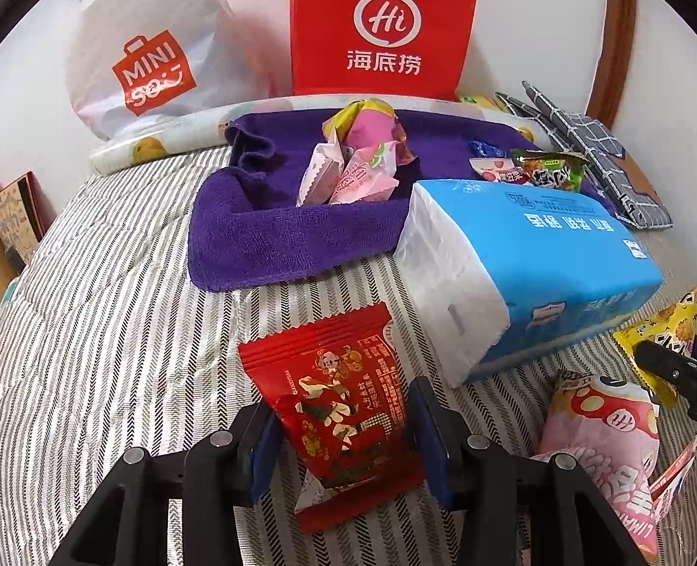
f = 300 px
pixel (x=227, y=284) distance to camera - 155 millimetres
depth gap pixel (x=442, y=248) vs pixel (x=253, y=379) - 35 millimetres
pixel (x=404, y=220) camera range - 160 millimetres
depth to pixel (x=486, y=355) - 101 millimetres
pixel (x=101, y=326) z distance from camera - 135 millimetres
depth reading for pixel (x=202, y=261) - 150 millimetres
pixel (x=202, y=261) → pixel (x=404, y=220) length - 111 millimetres
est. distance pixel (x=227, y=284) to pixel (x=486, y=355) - 130 millimetres
